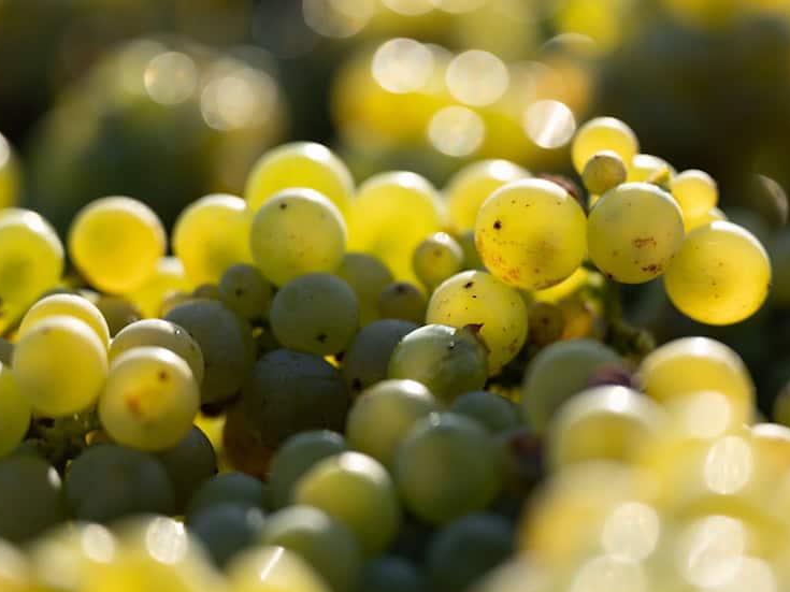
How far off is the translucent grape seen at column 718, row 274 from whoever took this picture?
24.6 cm
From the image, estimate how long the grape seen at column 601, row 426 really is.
1.2 cm
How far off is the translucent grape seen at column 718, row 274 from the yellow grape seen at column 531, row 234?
2.5 cm
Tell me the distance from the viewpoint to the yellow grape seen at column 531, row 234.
24.2 cm
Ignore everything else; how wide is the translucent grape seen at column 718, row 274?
1.3 cm
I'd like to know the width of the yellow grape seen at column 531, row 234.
1.4 cm
